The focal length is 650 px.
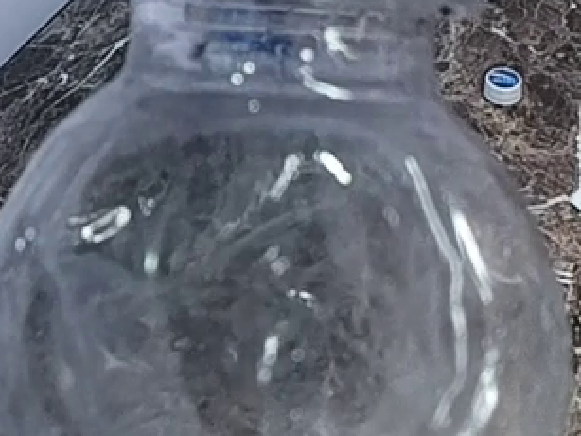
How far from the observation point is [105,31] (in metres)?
0.670

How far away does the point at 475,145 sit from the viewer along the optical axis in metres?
0.468

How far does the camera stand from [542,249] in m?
0.402

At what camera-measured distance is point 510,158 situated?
1.491ft

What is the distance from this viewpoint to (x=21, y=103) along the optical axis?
602 millimetres

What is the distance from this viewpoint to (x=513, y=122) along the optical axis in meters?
0.480

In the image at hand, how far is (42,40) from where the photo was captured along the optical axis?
2.243ft

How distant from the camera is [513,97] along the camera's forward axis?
49.5cm

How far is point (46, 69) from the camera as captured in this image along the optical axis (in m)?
0.639
